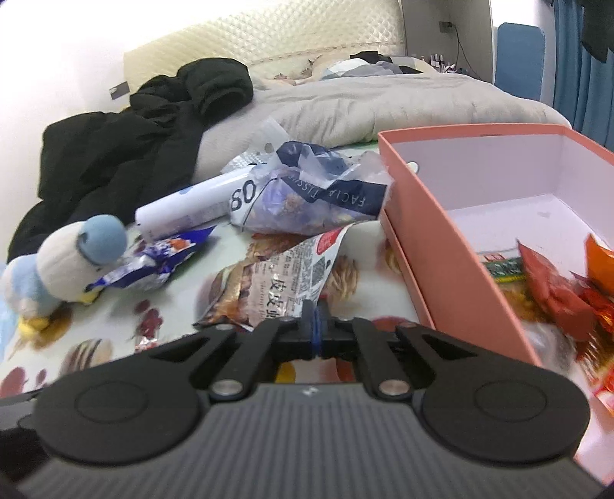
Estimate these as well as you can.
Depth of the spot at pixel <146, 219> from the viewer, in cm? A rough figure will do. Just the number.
36

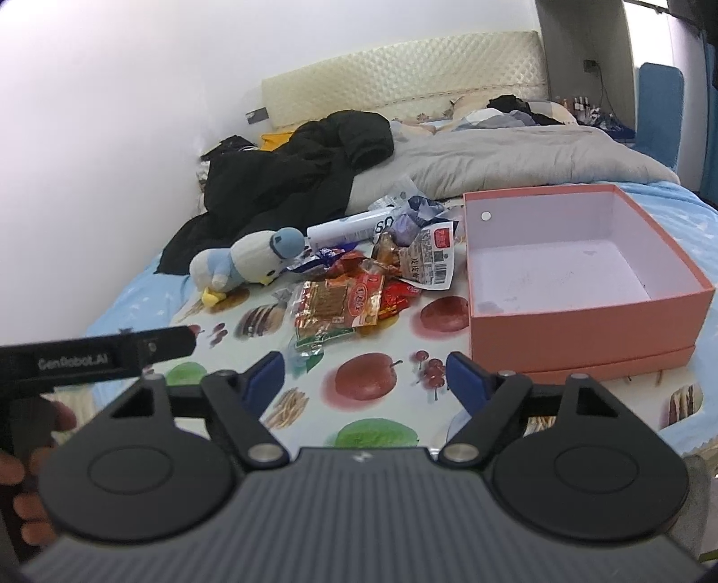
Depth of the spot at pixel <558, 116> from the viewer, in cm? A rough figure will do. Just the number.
131

